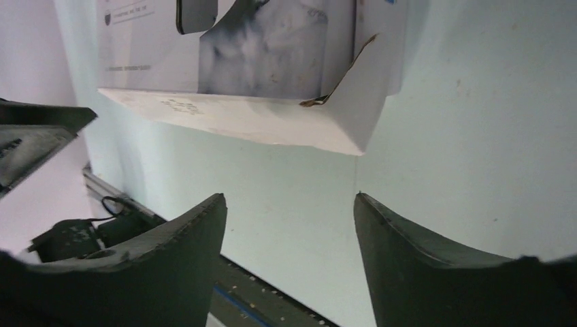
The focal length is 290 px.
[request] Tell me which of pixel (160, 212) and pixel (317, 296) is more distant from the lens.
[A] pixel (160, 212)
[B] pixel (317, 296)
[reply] [A]
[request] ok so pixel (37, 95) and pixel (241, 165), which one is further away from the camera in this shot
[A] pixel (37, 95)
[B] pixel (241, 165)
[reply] [A]
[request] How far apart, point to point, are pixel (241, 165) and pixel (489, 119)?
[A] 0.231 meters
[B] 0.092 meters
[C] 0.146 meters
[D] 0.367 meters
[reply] [A]
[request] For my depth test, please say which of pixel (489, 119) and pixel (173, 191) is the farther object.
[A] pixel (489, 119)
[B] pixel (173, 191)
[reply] [B]
